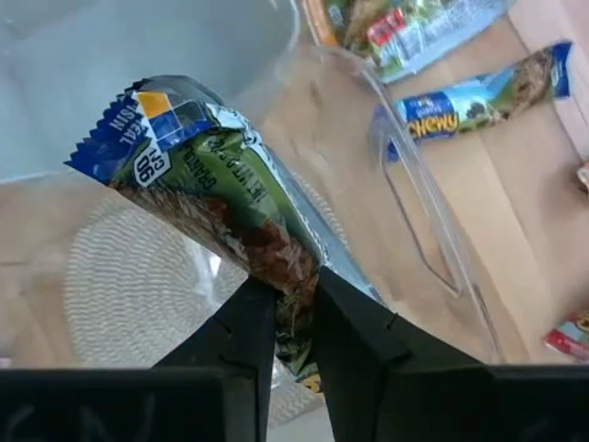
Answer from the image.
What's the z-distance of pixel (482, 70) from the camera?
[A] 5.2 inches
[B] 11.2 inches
B
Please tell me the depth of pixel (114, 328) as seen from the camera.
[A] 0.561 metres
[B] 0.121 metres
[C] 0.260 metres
C
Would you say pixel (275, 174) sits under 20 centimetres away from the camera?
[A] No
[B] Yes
B
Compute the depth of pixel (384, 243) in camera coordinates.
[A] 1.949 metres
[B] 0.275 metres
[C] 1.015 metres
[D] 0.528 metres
B
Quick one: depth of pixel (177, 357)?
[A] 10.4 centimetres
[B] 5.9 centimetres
B
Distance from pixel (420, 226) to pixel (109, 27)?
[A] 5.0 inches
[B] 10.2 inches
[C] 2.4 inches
B
